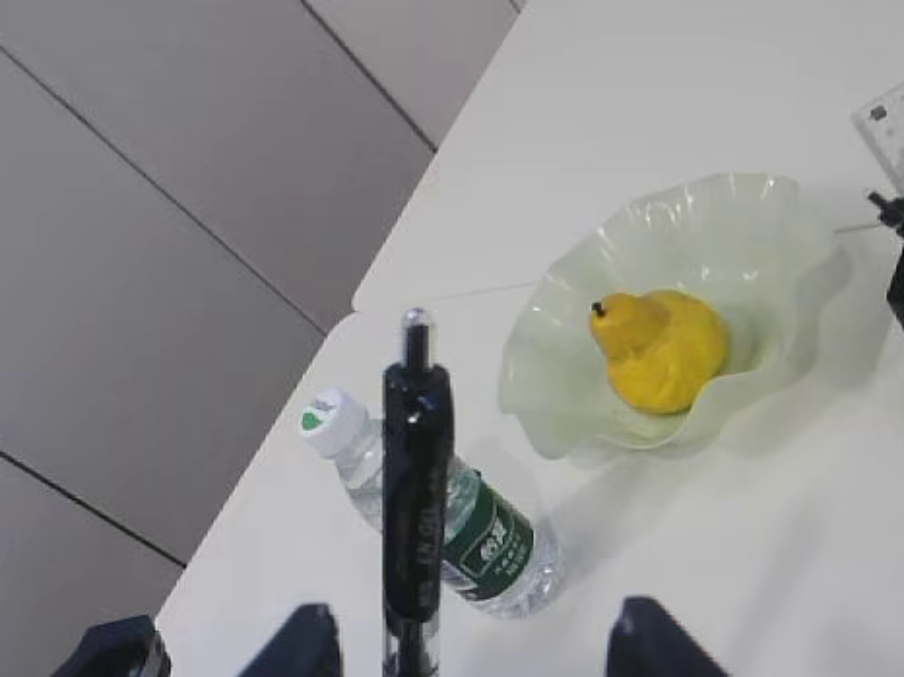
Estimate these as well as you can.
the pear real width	2.8 in
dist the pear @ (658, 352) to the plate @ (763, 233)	4.5 in
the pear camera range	21.4 in
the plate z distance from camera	23.2 in
